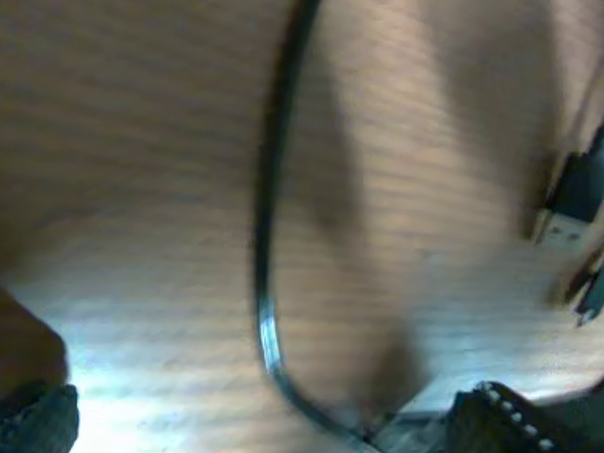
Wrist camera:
the plug at (574, 198) left or right of hand ... Right
the plug at (574, 198) depth (from camera) ... 0.170 m
gripper line to the plug at (574, 198), vertical (wrist cam) ... 0.007 m up
